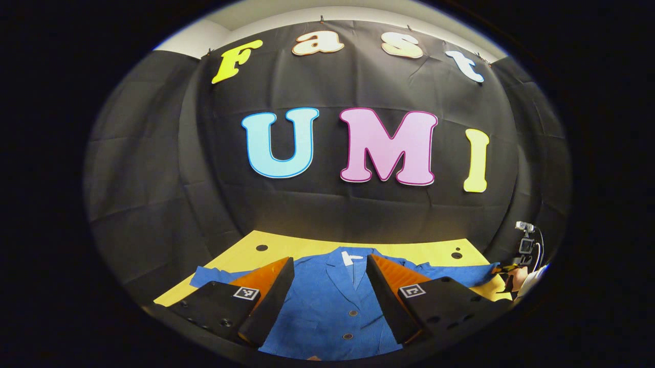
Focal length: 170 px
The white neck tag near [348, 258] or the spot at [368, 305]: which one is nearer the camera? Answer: The spot at [368, 305]
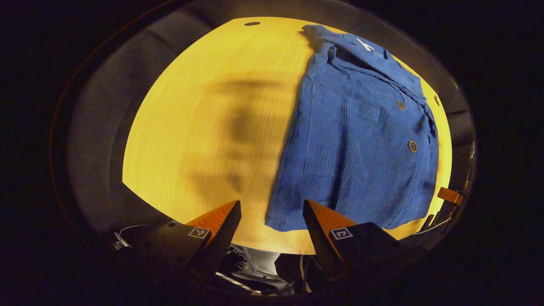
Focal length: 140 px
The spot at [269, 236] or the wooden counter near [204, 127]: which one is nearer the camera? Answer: The spot at [269, 236]
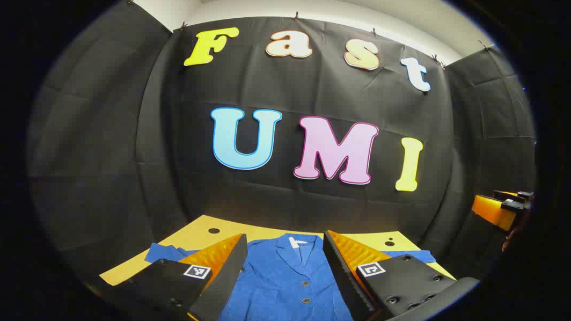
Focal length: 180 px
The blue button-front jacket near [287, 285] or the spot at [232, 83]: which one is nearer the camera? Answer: The blue button-front jacket near [287, 285]
